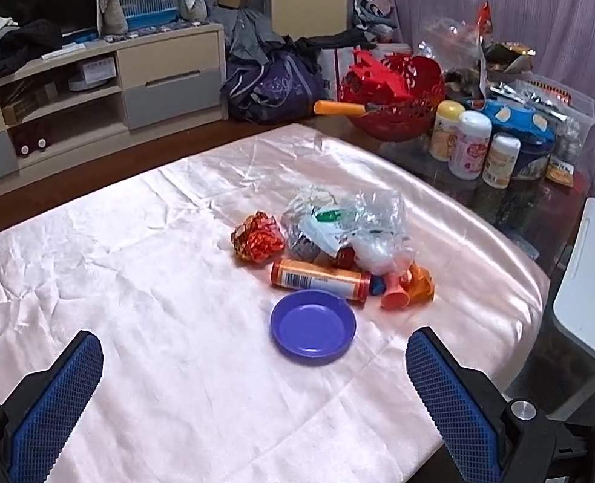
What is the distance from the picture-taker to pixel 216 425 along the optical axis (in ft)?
0.867

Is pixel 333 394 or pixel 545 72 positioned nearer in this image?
pixel 333 394

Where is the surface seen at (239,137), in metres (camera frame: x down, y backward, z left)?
(-0.453, -1.563, 0.245)

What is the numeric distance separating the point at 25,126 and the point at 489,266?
5.333 feet

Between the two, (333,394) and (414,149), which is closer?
(333,394)

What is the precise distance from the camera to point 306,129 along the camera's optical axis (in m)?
0.662

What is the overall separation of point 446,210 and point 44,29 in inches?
62.01

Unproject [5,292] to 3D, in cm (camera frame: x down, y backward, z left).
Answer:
(6.5, -33.5, 33.8)

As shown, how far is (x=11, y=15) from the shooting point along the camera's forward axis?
1.036 m

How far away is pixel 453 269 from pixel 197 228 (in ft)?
1.028

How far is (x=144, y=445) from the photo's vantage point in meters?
0.241

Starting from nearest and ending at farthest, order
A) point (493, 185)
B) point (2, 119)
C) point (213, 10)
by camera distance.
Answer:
point (493, 185) < point (2, 119) < point (213, 10)

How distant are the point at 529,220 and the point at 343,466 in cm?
47.1

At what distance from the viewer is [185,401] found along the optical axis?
27.7 cm

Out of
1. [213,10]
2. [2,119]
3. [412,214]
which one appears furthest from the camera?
[213,10]

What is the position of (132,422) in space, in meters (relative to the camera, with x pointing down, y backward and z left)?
(0.149, -0.255, 0.130)

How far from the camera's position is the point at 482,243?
1.417ft

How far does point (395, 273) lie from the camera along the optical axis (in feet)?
1.167

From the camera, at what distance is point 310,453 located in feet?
0.823

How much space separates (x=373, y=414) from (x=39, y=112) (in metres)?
1.543

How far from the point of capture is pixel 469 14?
58.76 inches

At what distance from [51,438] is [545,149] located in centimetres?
75.6

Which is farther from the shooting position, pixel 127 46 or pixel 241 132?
pixel 241 132
